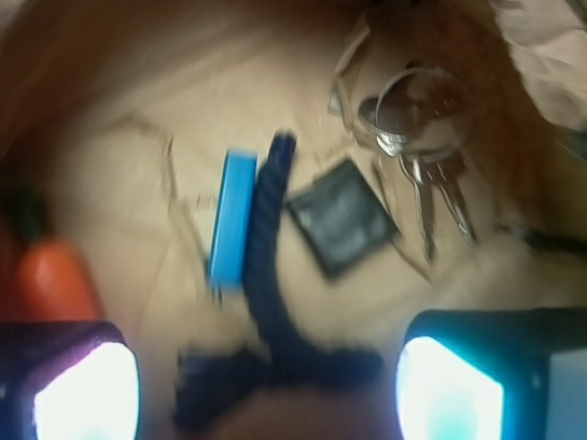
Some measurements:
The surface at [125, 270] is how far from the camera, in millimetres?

I'd say 186 millimeters.

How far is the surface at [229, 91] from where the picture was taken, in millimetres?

Approximately 206 millimeters.

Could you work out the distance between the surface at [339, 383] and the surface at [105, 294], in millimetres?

Around 135 millimeters, point to point.

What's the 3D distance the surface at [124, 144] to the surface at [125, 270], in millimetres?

It's about 72 millimeters.

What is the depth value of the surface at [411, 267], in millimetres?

That's 200 millimeters.

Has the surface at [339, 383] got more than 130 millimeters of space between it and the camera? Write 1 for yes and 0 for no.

1

